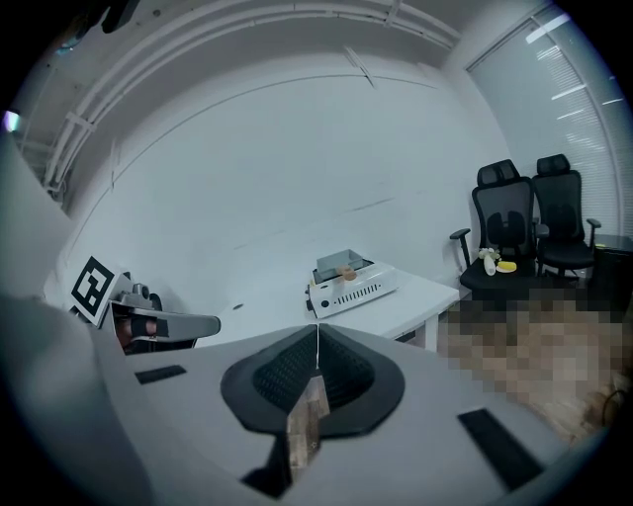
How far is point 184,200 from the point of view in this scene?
780 mm

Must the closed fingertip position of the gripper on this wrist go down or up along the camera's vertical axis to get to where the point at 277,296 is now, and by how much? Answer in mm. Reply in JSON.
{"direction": "down", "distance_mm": 171}

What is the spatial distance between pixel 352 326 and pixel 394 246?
0.73 meters

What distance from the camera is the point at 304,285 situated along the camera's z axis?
31.09 inches

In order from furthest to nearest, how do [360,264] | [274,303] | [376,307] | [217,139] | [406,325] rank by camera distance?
[217,139] → [274,303] → [360,264] → [376,307] → [406,325]

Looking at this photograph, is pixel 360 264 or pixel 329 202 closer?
pixel 360 264

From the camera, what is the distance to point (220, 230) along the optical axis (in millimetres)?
823

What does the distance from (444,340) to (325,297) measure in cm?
120.4

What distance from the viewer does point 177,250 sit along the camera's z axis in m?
0.81

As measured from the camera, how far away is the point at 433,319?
0.31 meters

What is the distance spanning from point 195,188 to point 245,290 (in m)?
0.76

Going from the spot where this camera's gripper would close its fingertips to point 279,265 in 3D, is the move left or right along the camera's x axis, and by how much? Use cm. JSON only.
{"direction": "left", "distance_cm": 21.5}

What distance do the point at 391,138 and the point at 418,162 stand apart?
0.878ft

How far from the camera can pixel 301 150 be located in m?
0.81

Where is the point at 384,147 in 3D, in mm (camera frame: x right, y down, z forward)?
(461, -728, 846)

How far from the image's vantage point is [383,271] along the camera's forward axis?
421 mm

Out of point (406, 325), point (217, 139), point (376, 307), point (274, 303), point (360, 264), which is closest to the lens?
point (406, 325)

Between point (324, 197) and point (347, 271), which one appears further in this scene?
point (324, 197)

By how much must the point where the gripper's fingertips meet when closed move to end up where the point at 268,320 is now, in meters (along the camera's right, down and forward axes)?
(-0.176, 0.201, 0.417)

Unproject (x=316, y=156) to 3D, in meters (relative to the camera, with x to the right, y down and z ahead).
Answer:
(-0.005, -0.597, 0.821)

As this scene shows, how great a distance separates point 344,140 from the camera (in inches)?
32.41

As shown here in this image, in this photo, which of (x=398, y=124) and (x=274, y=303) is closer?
(x=274, y=303)

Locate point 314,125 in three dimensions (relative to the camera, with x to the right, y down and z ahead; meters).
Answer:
(-0.019, -0.843, 0.798)

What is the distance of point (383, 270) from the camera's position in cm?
42.4

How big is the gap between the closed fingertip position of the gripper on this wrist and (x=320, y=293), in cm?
31.7

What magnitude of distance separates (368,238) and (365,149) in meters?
0.59

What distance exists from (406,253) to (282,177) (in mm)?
933
